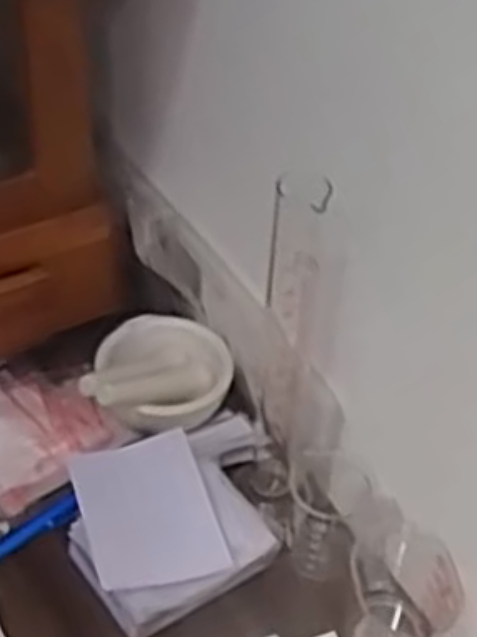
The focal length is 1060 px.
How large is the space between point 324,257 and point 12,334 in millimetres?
282

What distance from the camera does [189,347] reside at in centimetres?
82.1

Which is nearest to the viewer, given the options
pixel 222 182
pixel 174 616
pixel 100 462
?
pixel 174 616

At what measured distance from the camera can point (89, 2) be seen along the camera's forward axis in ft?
2.12

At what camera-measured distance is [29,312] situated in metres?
0.79

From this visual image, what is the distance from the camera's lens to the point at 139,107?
74.4 cm

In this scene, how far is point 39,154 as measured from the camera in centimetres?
75.7

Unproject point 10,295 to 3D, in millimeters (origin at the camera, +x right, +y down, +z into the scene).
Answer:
(-167, -16, 775)

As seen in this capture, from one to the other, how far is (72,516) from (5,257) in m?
0.20

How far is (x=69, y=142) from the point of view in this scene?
0.75m

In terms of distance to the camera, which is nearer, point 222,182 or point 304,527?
point 304,527

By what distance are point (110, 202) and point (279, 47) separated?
0.17 metres

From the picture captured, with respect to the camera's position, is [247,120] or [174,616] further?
[247,120]

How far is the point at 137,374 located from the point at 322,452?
0.15 metres

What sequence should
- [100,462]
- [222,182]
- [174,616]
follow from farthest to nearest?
[222,182] > [100,462] > [174,616]

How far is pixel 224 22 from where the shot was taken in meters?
0.68

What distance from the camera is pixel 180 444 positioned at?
72.2 centimetres

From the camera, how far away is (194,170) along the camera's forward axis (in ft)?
2.62

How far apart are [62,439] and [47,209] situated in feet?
0.56

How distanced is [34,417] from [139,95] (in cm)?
24.2

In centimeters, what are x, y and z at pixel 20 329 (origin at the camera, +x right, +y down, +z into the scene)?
(-16.3, 0.8, 79.2)

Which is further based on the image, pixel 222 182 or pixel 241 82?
pixel 222 182

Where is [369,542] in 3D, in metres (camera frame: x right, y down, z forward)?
(0.085, 0.145, 0.677)
